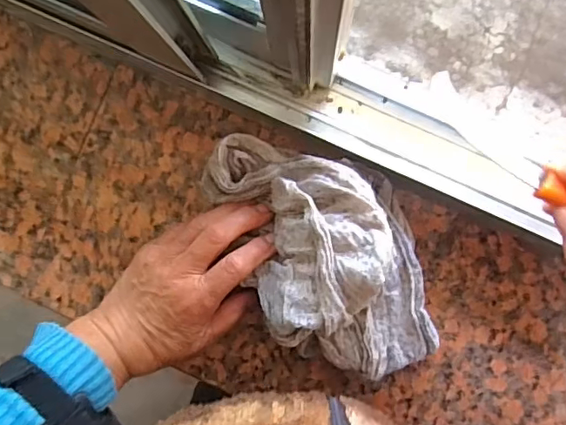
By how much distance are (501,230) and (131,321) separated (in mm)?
293

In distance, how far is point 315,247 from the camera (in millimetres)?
360

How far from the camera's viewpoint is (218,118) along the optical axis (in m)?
0.423

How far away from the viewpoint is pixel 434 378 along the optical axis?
0.420 m

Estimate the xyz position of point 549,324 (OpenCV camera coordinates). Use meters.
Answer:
(0.209, 0.088, 0.415)

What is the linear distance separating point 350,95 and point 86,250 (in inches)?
9.63

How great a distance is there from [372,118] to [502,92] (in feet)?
0.349

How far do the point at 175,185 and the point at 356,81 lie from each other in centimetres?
16.5

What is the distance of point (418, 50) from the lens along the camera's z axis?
0.412 m

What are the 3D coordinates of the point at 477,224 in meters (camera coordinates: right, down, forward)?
(0.154, 0.009, 0.418)

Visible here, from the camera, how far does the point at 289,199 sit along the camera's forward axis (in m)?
0.371

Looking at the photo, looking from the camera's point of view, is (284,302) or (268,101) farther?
(268,101)

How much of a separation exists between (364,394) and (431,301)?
92 millimetres

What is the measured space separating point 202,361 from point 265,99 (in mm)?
216

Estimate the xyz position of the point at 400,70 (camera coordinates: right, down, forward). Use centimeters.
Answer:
(9.1, -11.1, 41.0)

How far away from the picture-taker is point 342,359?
385mm

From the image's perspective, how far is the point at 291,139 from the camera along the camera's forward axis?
16.57 inches

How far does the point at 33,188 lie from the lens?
1.406 feet

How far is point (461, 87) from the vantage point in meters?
0.411

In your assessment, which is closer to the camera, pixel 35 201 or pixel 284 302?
pixel 284 302
